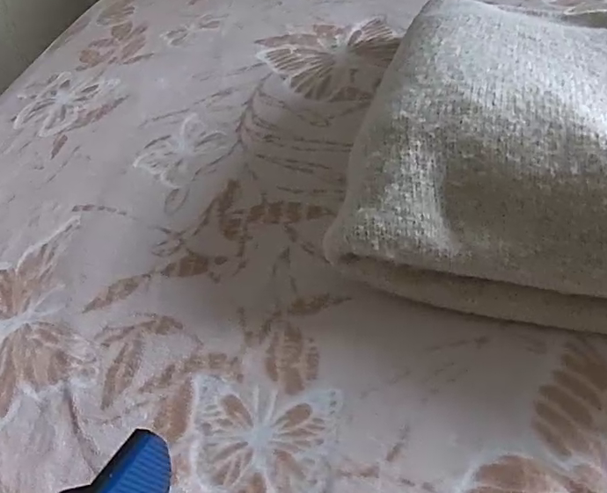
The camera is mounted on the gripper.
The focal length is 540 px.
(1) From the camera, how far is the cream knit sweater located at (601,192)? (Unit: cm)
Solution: 20.6
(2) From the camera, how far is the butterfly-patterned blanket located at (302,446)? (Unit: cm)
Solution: 22.5
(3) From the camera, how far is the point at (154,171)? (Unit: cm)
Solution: 37.9
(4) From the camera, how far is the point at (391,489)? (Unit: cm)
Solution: 20.5
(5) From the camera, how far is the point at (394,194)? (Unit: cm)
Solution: 23.5
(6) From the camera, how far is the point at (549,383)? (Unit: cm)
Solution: 21.7
